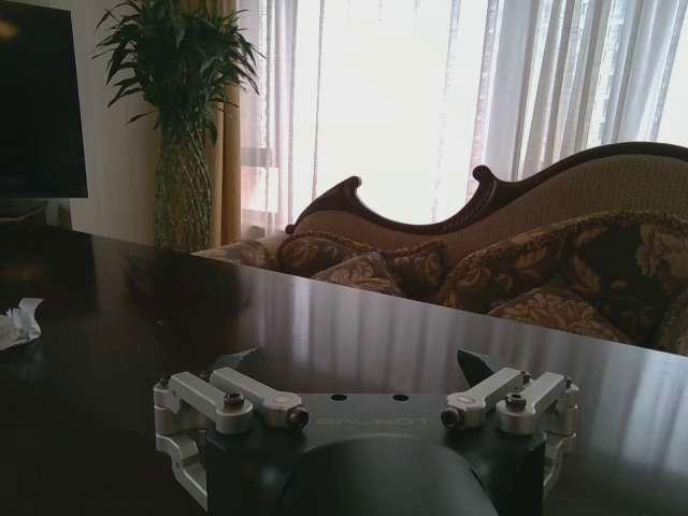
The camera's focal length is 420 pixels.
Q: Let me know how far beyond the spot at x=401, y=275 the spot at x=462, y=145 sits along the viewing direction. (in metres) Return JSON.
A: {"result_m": 0.61}
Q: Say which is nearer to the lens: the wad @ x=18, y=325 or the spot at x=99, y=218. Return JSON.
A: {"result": "wad @ x=18, y=325"}
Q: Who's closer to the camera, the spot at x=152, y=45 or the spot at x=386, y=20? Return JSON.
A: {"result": "spot at x=152, y=45"}
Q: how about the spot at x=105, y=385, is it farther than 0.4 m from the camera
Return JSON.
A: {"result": false}
